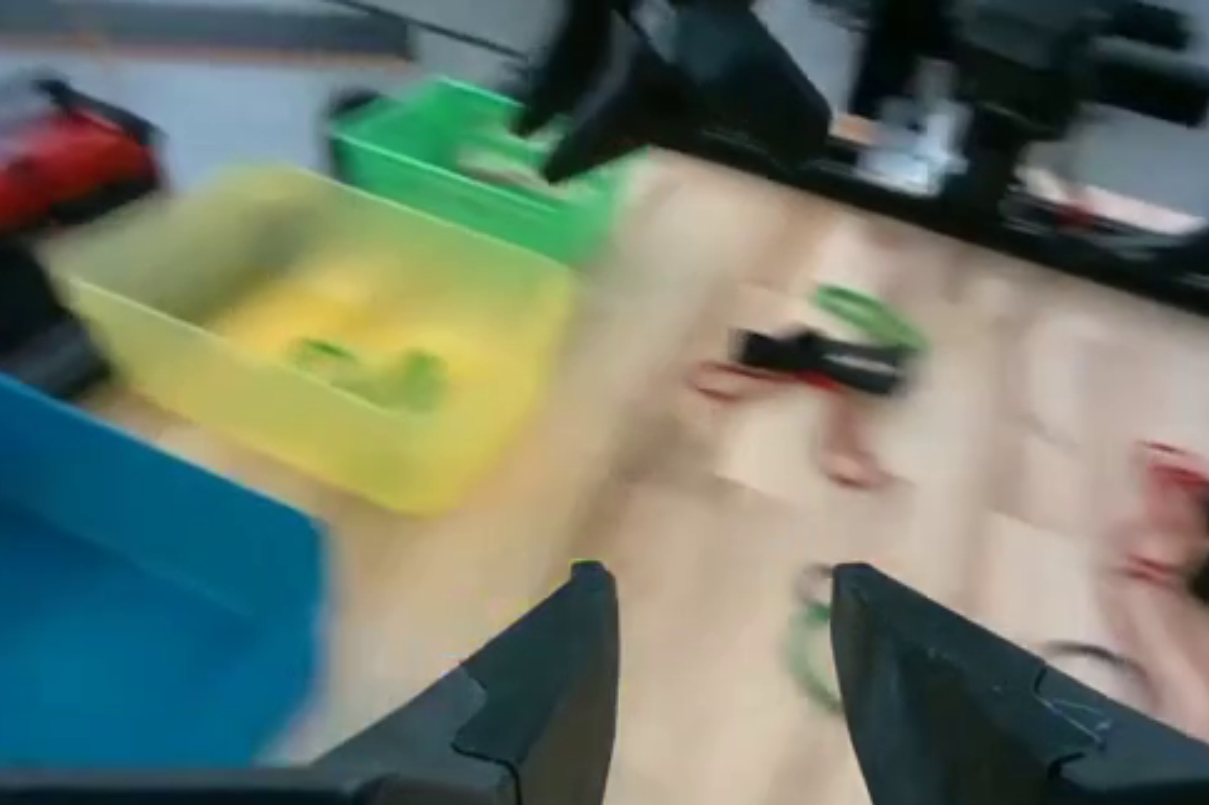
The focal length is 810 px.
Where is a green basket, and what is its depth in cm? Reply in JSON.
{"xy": [412, 170], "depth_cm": 44.8}
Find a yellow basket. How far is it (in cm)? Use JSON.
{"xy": [340, 327], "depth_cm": 42.0}
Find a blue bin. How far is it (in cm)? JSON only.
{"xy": [86, 584], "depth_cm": 29.5}
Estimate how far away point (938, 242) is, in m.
0.587
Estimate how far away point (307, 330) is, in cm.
41.4
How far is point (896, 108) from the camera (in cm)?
69.8
